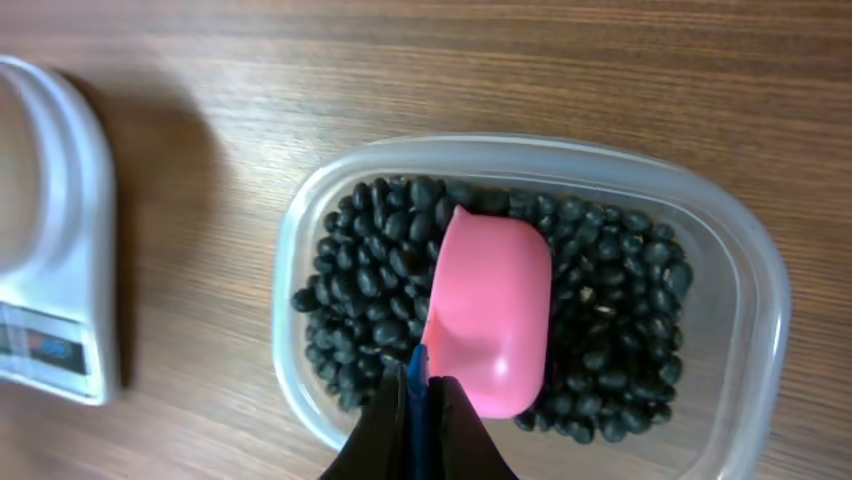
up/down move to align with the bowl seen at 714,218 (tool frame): Up: 27mm
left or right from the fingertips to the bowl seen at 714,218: Right
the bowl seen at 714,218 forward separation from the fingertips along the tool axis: 40mm
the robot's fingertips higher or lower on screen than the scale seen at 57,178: Lower
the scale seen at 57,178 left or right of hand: Left
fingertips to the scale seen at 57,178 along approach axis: 165mm
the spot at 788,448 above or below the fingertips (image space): Below
